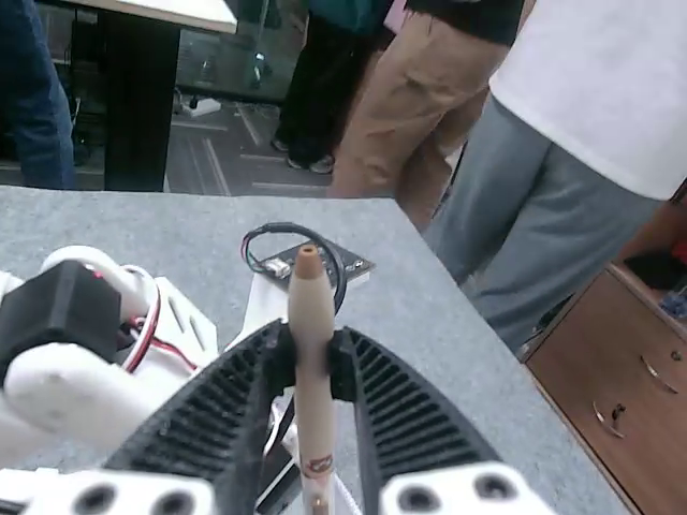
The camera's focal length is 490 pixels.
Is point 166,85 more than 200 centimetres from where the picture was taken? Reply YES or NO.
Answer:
NO
